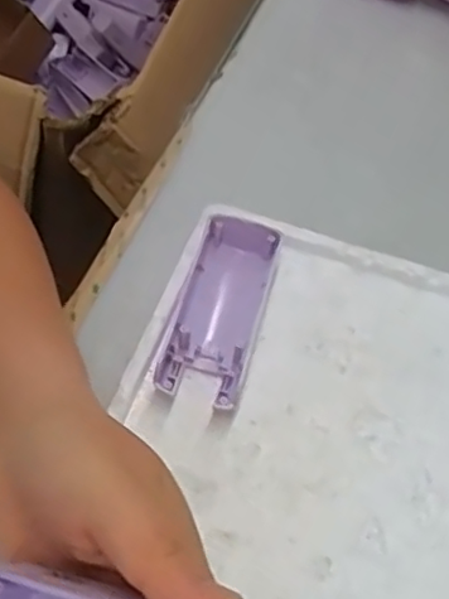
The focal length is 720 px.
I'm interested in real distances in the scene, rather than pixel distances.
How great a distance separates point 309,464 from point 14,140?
0.33m

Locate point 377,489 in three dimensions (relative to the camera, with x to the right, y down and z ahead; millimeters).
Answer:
(75, 94, 352)

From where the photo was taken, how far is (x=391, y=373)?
1.278 feet

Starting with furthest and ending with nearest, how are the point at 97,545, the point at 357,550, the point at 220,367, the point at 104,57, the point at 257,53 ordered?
the point at 104,57, the point at 257,53, the point at 220,367, the point at 357,550, the point at 97,545

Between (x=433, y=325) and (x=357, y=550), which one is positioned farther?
(x=433, y=325)

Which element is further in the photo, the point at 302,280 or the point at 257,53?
the point at 257,53

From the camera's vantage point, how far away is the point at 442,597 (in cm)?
32.4

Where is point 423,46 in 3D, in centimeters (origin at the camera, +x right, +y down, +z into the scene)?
(15.7, -20.0, 57.7)

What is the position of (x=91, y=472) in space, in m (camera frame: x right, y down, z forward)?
(-0.043, 0.056, 0.233)

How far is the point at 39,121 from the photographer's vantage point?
0.52 meters

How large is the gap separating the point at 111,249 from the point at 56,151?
0.13 meters

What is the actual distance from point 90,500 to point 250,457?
0.14 meters

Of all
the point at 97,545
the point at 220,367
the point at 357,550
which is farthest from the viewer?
the point at 220,367

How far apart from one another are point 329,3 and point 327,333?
1.105ft

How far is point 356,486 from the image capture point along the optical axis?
0.35m

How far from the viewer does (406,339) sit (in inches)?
15.87

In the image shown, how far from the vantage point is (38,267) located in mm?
371

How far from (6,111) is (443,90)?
1.070 ft

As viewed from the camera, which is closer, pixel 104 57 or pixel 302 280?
pixel 302 280

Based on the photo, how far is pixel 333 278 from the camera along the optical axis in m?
0.42

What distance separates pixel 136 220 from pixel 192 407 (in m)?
0.14

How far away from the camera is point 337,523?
0.34 meters

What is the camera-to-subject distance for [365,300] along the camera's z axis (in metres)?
0.42
